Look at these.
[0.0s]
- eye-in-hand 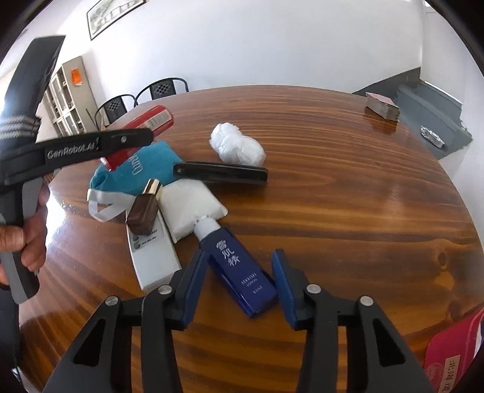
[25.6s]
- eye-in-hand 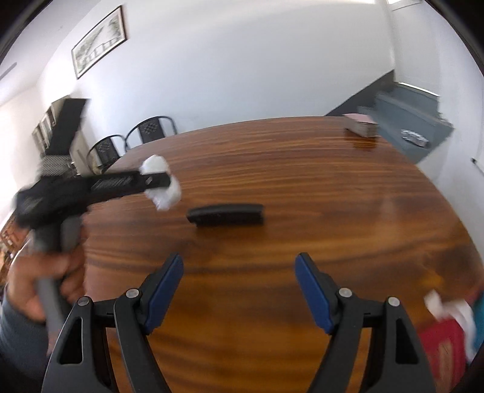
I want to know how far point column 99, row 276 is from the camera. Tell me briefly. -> Point column 99, row 276 sits about 20.9 cm away.
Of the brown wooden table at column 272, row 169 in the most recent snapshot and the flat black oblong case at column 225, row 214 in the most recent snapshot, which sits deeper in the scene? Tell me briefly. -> The brown wooden table is farther.
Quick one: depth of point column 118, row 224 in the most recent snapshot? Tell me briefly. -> Roughly 30.0 cm.
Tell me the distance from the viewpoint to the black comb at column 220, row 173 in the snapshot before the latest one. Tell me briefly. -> Around 18.5 cm.
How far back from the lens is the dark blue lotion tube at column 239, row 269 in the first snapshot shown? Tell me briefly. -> Depth: 11.7 cm.
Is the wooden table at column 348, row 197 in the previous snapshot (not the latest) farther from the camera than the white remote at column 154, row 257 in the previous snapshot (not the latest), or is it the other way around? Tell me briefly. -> That's the wooden table.
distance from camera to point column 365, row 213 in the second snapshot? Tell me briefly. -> Depth: 21.3 cm.
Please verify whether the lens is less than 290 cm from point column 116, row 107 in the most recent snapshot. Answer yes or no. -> Yes
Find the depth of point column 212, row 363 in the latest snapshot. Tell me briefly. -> It's 11.8 cm away.
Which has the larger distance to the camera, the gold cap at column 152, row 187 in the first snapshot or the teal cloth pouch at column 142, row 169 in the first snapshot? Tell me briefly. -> The teal cloth pouch is further away.
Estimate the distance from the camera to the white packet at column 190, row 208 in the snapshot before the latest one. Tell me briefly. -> 16.1 cm.
